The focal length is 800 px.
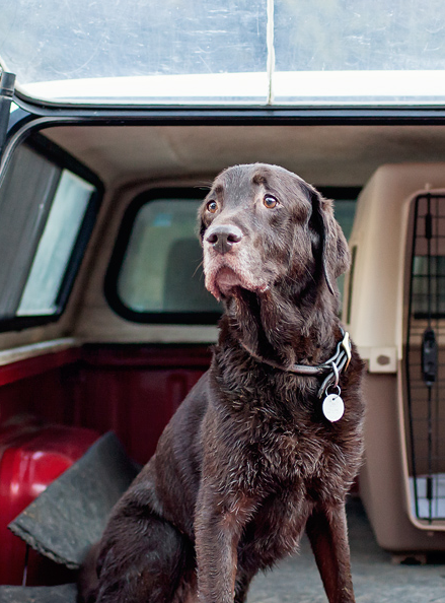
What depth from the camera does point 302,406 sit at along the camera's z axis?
6.80 ft

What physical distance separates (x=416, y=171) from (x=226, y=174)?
1.40m

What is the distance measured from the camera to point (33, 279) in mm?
3584

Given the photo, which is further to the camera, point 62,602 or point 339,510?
point 62,602

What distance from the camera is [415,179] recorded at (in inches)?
130

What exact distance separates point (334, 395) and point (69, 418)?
95.4 inches

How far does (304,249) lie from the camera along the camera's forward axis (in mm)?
2152

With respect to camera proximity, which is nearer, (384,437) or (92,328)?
(384,437)

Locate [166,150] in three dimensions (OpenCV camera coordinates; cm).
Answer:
(-26, -71, 375)

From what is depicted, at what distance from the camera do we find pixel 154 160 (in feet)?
13.0

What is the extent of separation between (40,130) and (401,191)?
1.54m

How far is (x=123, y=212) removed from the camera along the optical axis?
14.3ft

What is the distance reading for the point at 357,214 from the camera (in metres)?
3.75

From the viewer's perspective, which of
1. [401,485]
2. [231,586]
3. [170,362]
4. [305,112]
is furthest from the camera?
[170,362]

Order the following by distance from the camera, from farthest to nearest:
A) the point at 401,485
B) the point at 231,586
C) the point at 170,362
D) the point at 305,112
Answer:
the point at 170,362, the point at 401,485, the point at 305,112, the point at 231,586

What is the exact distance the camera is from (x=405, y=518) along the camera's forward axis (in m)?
3.29

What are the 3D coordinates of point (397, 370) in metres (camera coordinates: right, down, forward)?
(0.71, 0.28, 3.27)

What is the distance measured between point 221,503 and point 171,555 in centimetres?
43

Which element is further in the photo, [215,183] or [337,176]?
[337,176]

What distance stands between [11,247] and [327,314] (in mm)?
1456

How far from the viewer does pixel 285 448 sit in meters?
2.04

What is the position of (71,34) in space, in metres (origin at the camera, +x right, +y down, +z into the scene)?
(-0.41, -0.73, 2.17)

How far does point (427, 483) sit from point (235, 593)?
4.13ft
